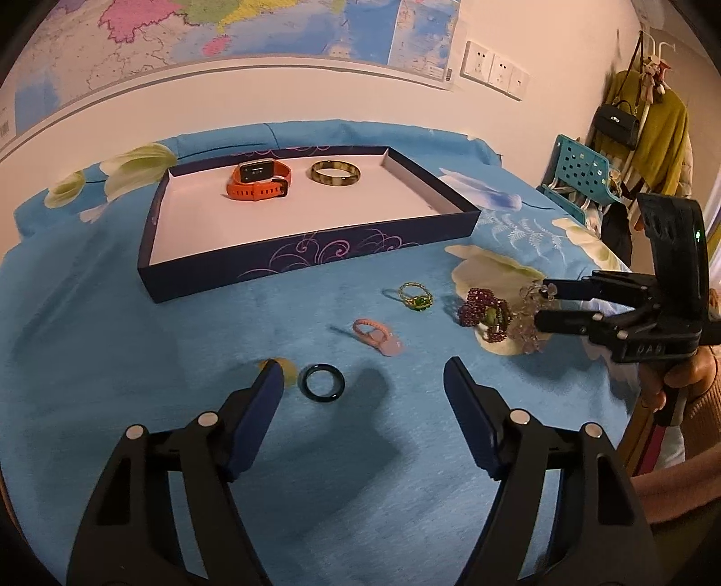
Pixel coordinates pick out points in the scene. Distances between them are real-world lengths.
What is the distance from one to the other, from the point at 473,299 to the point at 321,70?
0.393 metres

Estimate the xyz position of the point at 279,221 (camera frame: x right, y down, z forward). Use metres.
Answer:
(-0.075, -0.062, 0.235)

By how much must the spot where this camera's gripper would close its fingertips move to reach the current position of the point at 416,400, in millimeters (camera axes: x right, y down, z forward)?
(30, 25, 12)

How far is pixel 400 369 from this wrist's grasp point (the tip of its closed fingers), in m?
0.035

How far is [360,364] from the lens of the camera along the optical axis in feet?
0.504

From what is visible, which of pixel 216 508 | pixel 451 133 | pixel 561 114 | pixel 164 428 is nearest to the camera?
pixel 216 508

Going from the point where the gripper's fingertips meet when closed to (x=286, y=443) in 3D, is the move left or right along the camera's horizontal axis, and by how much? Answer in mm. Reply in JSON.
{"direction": "left", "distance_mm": 36}

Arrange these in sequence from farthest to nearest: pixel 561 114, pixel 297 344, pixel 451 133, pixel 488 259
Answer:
pixel 561 114 → pixel 451 133 → pixel 488 259 → pixel 297 344

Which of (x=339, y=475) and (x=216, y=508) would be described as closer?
(x=216, y=508)

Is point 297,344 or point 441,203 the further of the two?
point 441,203

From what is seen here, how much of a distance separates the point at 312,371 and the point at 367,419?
0.127 ft

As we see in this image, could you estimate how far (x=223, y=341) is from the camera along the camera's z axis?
5.75 inches

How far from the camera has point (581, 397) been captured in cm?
15.0

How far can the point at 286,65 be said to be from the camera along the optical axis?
11.46 inches

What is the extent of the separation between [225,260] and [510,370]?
0.662ft

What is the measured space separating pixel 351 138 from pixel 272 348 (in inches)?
15.11

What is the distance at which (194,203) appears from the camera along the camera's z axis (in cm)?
23.7

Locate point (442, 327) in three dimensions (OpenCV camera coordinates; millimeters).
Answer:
(54, 25, 182)

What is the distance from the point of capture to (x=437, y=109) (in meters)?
0.460

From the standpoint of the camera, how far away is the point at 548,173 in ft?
2.653

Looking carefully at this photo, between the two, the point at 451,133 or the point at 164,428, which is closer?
the point at 164,428

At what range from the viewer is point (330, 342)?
0.527 feet

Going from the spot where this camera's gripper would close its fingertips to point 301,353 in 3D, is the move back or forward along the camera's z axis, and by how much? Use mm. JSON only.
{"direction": "forward", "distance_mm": 22}

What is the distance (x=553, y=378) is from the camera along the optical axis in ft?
0.530

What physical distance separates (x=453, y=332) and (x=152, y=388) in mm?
191

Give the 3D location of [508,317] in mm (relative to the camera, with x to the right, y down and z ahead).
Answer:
(108, 20, 185)

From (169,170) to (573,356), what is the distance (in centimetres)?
44.5
